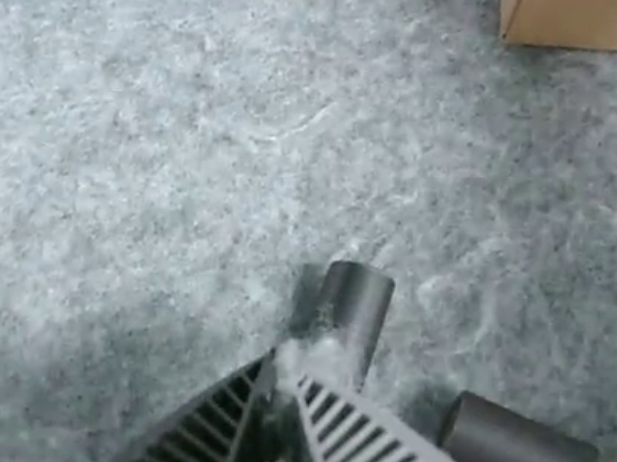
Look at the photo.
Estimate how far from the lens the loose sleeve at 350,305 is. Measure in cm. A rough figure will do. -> It's roughly 17 centimetres from the lens.
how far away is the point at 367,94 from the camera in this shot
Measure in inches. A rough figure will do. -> It's roughly 8 inches from the lens.
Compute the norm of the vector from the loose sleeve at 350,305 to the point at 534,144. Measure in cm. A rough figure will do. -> Best guess: 8 centimetres.
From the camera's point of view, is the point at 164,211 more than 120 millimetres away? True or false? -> true
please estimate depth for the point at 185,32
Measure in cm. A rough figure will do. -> The depth is 22 centimetres.
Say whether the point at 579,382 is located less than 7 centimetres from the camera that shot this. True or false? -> false
